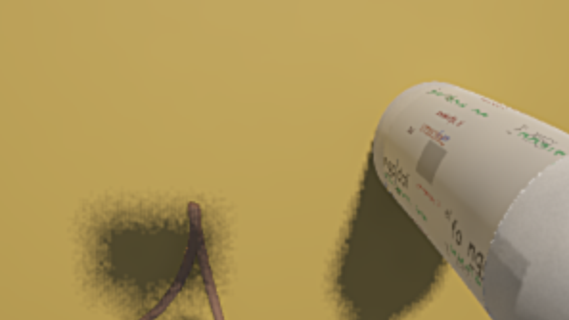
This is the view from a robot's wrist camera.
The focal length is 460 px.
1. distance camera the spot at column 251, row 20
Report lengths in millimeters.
184 mm.
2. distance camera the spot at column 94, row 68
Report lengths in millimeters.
180 mm.
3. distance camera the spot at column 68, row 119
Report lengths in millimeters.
185 mm.
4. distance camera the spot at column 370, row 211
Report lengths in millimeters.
218 mm.
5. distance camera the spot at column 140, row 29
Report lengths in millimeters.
178 mm.
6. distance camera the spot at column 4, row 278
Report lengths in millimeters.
204 mm.
